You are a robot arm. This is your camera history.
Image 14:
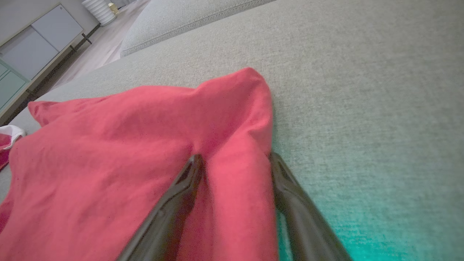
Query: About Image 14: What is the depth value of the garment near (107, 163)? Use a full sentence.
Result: From where the picture was taken, the garment near (107, 163) is about 0.097 m away.
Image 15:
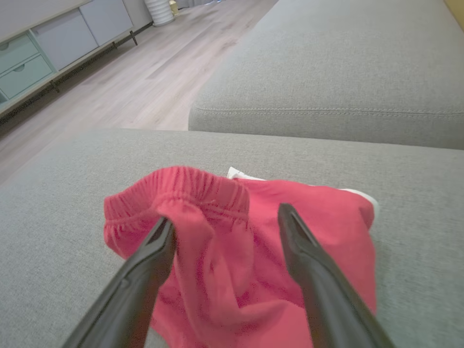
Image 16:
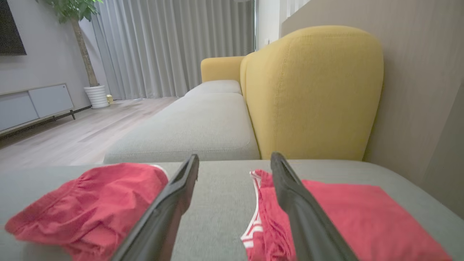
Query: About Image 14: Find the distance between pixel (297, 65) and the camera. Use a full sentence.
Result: Pixel (297, 65) is at a depth of 0.135 m.
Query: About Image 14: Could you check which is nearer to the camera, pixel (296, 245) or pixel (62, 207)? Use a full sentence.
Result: Comparing how far pixel (296, 245) and pixel (62, 207) are from the camera, the nearer is pixel (296, 245).
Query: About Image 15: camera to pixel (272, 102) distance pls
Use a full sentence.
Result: The range from the camera to pixel (272, 102) is 0.453 m.
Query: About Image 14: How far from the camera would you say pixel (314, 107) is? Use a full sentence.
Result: Pixel (314, 107) has a depth from the camera of 0.108 m.
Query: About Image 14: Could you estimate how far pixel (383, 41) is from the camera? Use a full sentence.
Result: Pixel (383, 41) appears at a camera distance of 0.122 m.
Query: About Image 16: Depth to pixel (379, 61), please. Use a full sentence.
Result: The z-distance from the camera to pixel (379, 61) is 0.436 m.
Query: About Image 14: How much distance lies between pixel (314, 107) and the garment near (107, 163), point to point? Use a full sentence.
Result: A straight line from pixel (314, 107) to the garment near (107, 163) would be 0.122 m long.
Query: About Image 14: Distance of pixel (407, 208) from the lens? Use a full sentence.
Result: The camera's distance to pixel (407, 208) comes out to 0.067 m.
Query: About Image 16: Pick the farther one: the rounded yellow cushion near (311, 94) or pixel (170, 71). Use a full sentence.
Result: As for the rounded yellow cushion near (311, 94) and pixel (170, 71), the farther away is pixel (170, 71).
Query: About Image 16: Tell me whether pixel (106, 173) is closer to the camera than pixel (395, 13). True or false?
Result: True.
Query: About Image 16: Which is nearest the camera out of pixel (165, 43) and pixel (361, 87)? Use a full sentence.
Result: Comparing pixel (165, 43) with pixel (361, 87), the nearer to the camera is pixel (361, 87).
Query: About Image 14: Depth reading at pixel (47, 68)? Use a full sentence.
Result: From the look of it, pixel (47, 68) is 1.842 m from the camera.
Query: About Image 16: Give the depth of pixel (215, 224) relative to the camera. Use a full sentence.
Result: The camera's distance to pixel (215, 224) comes out to 0.255 m.
